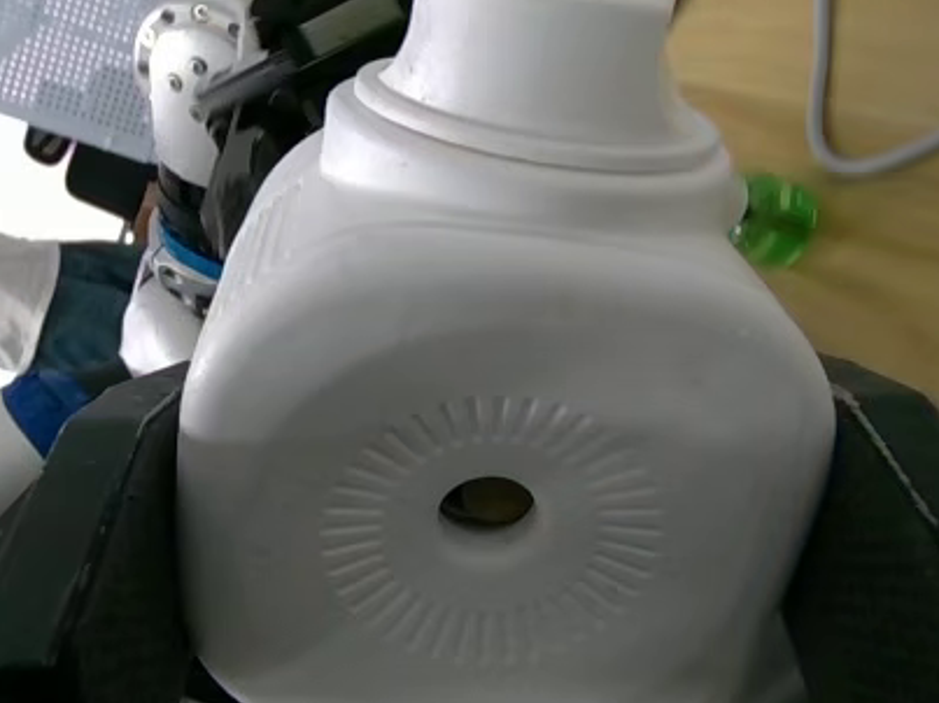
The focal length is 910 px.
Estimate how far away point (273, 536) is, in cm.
8.0
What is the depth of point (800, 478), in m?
0.078
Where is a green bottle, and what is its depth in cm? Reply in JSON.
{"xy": [779, 219], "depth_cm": 42.3}
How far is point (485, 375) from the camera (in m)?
0.073
